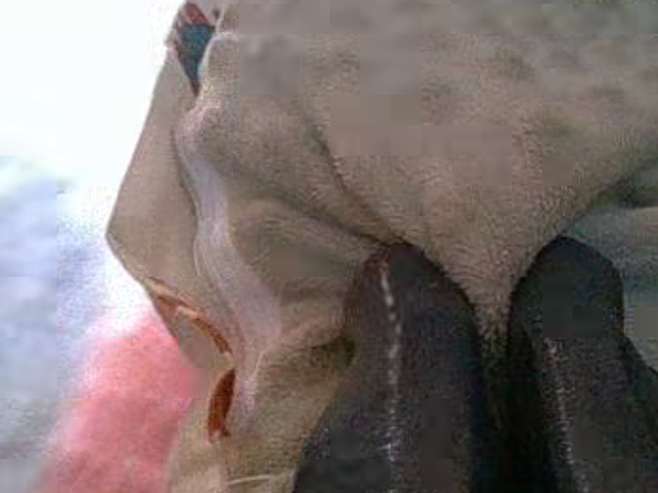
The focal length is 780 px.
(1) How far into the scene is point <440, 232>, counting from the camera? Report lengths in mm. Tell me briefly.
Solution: Around 92 mm.
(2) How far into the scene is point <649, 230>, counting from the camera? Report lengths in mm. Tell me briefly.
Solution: Around 99 mm.
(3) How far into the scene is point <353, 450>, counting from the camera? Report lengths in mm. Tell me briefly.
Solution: Around 64 mm.
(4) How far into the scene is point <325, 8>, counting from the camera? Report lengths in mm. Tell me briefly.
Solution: Around 156 mm.
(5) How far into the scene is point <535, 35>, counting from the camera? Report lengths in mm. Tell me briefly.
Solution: Around 143 mm.
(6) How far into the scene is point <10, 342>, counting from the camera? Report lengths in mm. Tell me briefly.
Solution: Around 834 mm.
